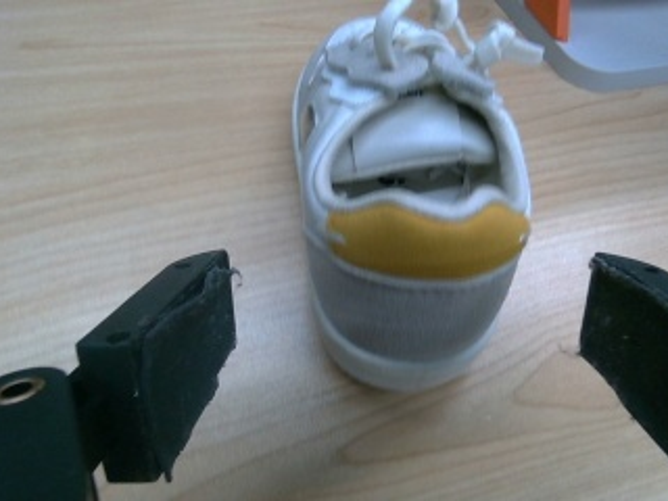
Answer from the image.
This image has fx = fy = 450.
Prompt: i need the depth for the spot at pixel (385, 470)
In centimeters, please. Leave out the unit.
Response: 13.4

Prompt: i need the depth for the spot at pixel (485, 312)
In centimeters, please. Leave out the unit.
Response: 11.3

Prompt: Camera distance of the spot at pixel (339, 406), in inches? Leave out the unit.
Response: 5.7

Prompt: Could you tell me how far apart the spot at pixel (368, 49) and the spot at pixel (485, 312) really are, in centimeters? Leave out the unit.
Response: 9.0

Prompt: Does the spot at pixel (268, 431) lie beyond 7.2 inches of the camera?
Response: no

